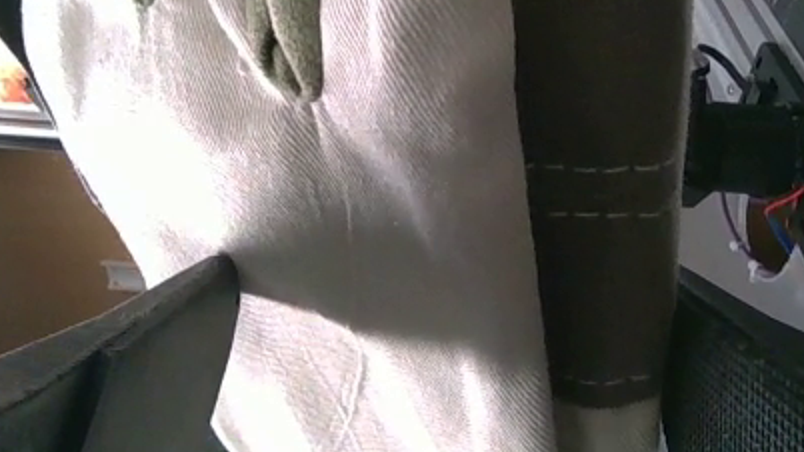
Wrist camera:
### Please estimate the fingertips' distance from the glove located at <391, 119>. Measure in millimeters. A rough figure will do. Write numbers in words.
fifty-four millimetres

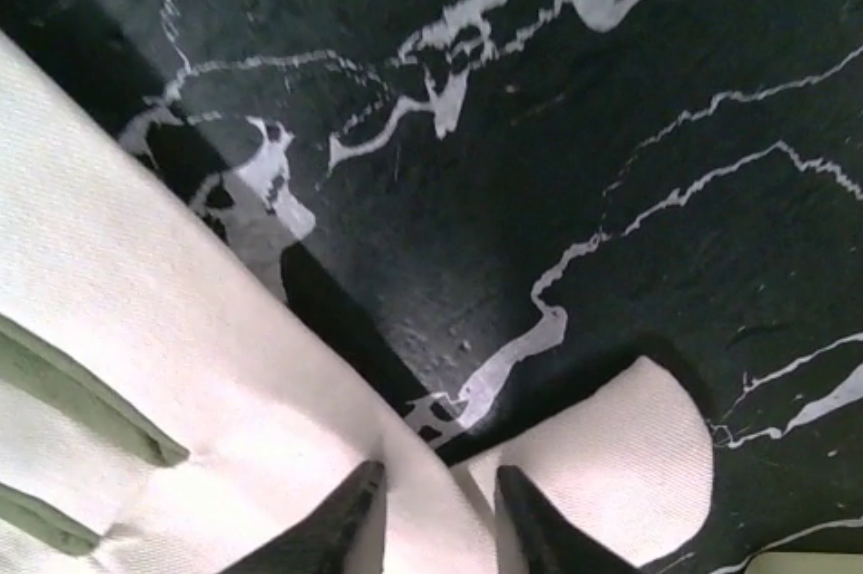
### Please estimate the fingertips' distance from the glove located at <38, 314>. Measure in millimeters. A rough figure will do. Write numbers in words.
eighty millimetres

